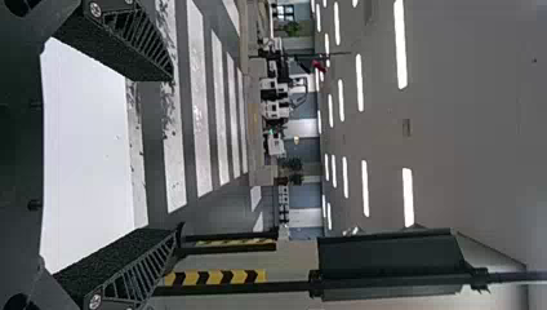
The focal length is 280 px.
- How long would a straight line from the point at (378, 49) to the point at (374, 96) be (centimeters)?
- Around 84 centimeters
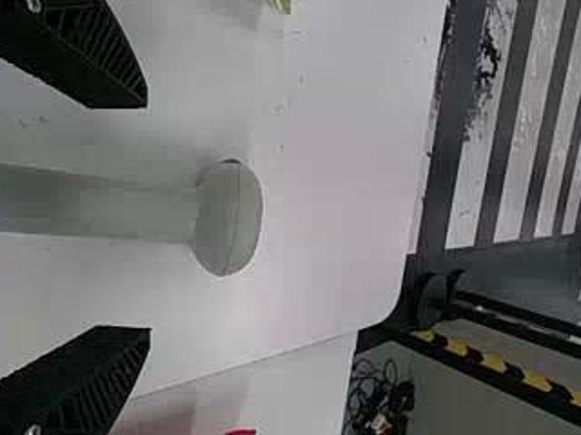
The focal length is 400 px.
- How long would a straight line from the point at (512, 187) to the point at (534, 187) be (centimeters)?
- Around 51 centimeters
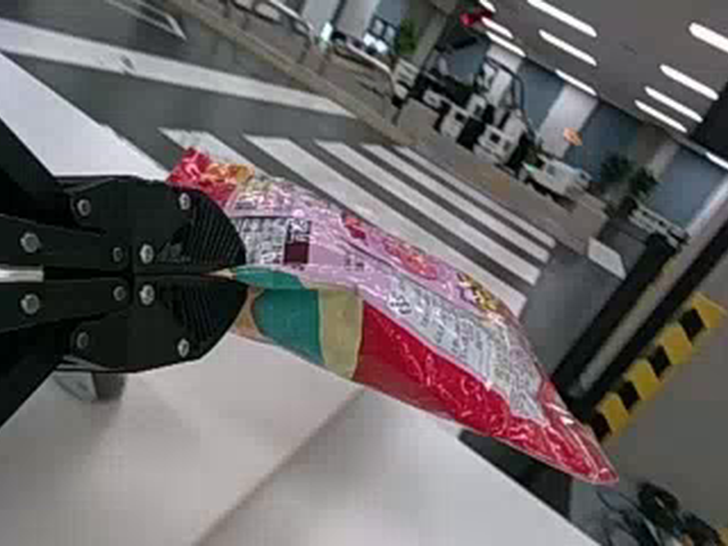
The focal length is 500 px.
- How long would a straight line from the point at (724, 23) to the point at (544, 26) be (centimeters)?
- Around 453 centimeters
